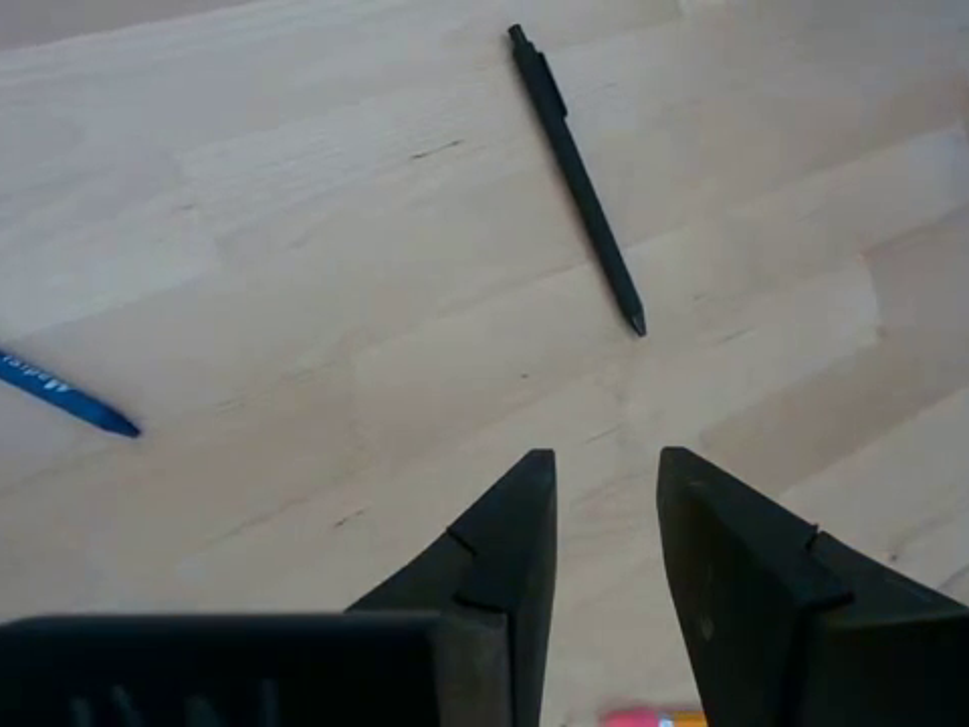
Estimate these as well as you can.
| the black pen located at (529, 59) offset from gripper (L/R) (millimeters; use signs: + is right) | -17 |
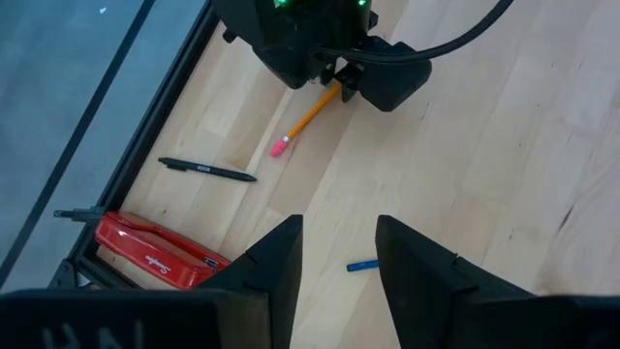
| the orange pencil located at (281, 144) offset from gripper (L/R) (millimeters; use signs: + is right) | -50 |
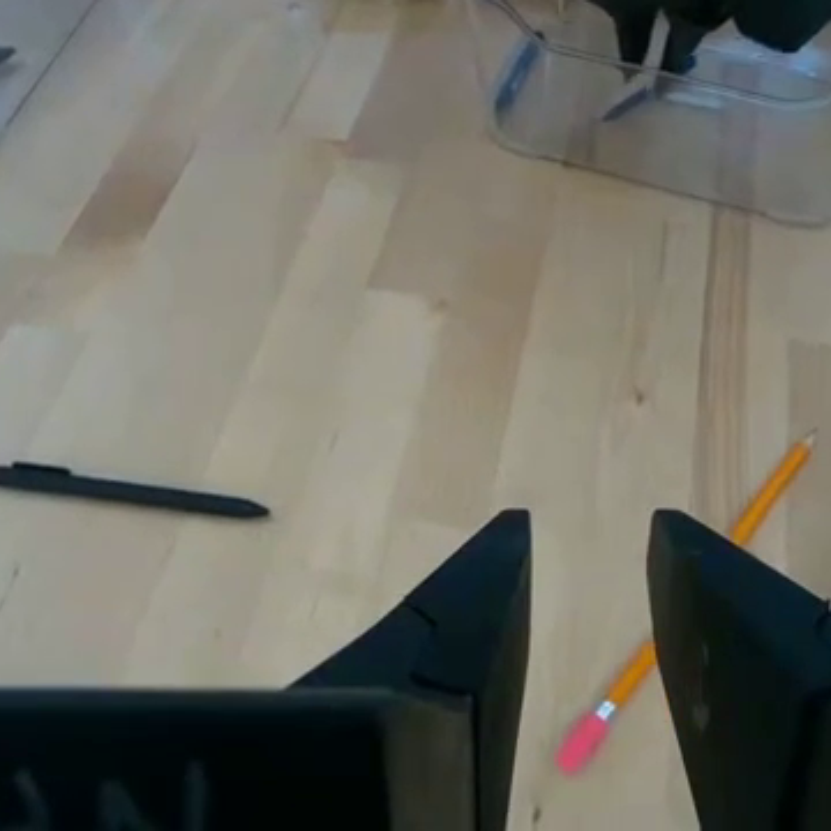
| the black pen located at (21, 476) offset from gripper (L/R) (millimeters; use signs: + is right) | -256 |
